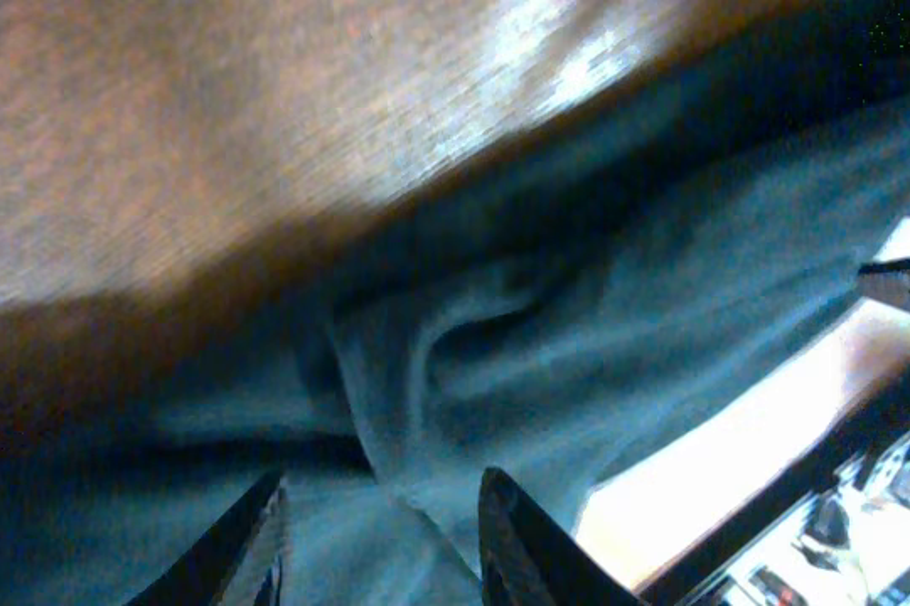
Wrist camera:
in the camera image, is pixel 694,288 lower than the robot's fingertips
No.

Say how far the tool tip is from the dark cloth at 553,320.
7.9 cm.

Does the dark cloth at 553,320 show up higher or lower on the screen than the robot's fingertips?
Higher.

